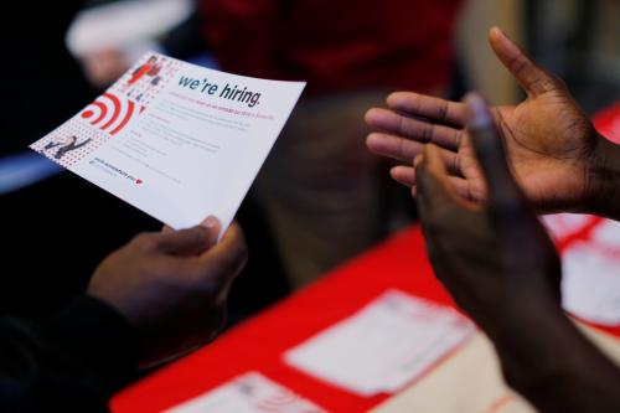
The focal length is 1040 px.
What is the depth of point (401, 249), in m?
1.143
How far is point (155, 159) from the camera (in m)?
0.776
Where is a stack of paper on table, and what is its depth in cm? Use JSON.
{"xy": [383, 345], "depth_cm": 97.5}
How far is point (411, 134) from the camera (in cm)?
85.0
